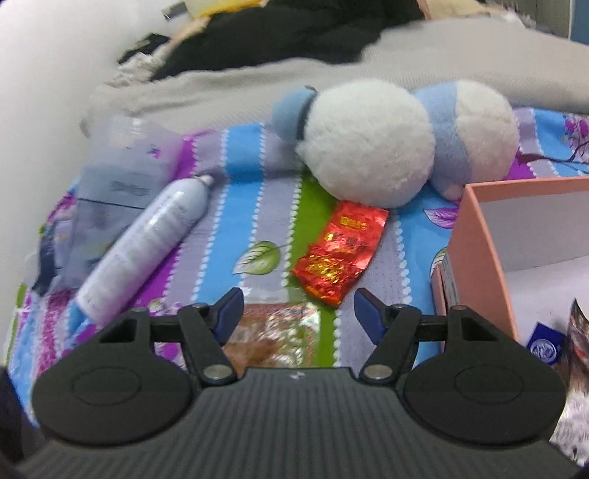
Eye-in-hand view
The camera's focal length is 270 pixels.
Am I right that the red foil packet at x=340, y=254 is closer to the camera than the pink box at x=479, y=240, or not? (Y/N)
N
I'm trying to figure out if the surface at x=265, y=10 or the surface at x=394, y=92 is closer to the camera. Which?
surface at x=394, y=92
Order the surface at x=281, y=305 and the surface at x=387, y=343 by distance to the camera: which is closest?
surface at x=387, y=343
Work out how far the plush toy at x=371, y=147 is from the camera's viewpoint. (in meters)
0.231
Range to the surface at x=400, y=224? (in meters)
0.262
Which is farther from the spot the photo was taken from, the surface at x=215, y=90 or the surface at x=338, y=294?
surface at x=215, y=90
